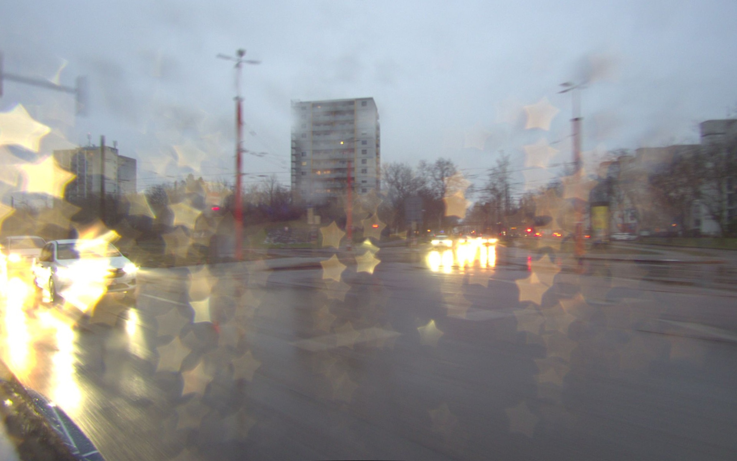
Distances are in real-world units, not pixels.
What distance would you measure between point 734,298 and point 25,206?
237 ft

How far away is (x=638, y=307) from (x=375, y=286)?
6.06 meters

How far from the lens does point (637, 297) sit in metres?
8.30

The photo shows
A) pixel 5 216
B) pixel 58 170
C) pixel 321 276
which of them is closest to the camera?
pixel 321 276

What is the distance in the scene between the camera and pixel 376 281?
12143 millimetres

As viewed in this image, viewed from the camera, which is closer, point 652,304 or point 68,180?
point 652,304

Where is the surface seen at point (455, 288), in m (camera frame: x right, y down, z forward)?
(2.45, 1.52, 10.08)

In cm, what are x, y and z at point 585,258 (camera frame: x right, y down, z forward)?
(1453, 186, 2496)

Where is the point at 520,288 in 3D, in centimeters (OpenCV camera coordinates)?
(407, 149, 989)

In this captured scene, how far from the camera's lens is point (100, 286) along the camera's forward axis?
32.8ft

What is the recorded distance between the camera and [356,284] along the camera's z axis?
11666 millimetres

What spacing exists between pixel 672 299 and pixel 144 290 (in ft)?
42.6

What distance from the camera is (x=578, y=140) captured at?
28.4 m

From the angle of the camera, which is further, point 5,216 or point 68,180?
point 5,216

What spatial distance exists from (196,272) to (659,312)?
16.2m

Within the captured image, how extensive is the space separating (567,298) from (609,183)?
62137 mm

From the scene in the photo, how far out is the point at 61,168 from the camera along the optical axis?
36.2 m

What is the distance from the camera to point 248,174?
18172 millimetres

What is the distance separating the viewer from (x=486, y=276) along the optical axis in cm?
1294

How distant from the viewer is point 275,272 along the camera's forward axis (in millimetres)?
15969

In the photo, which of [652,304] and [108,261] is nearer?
[652,304]

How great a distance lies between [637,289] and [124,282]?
42.9 feet

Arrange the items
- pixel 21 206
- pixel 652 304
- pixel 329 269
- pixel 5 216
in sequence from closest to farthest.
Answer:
1. pixel 652 304
2. pixel 329 269
3. pixel 21 206
4. pixel 5 216
